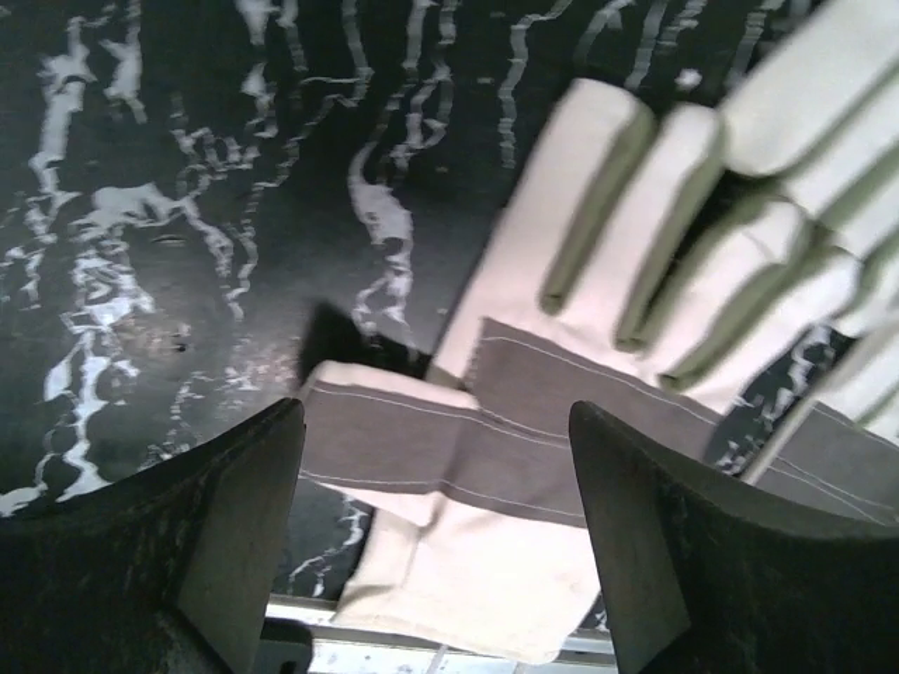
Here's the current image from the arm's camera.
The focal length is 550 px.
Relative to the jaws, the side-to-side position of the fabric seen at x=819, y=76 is 13.6 cm right.
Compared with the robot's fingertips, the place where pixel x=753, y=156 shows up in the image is higher.
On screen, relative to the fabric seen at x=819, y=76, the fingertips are lower.
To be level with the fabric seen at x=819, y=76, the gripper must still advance 11.8 cm.
